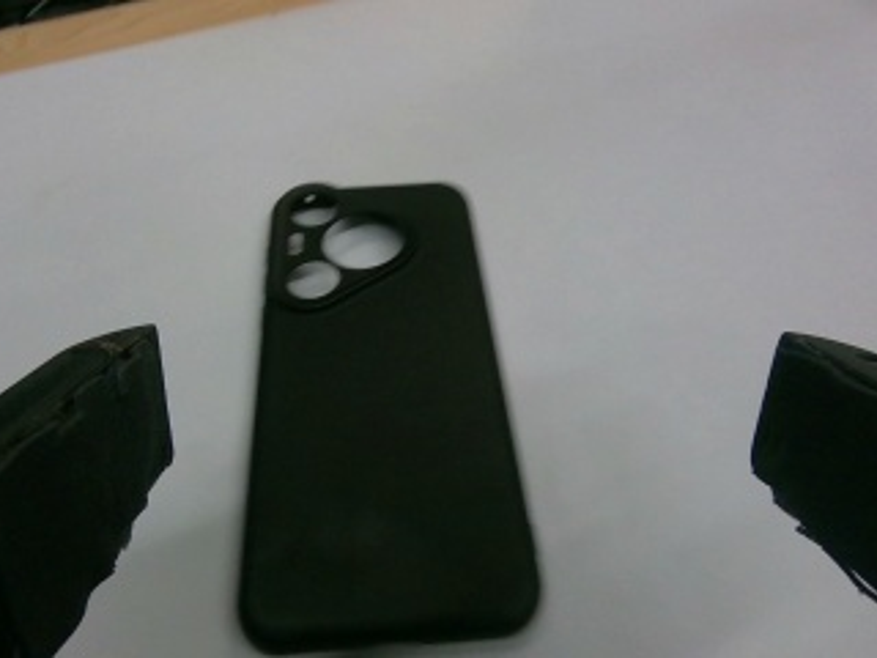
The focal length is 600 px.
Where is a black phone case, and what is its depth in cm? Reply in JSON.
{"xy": [390, 541], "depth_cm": 15.6}
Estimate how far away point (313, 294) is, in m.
0.205
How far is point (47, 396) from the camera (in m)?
0.068
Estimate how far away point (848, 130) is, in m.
0.268
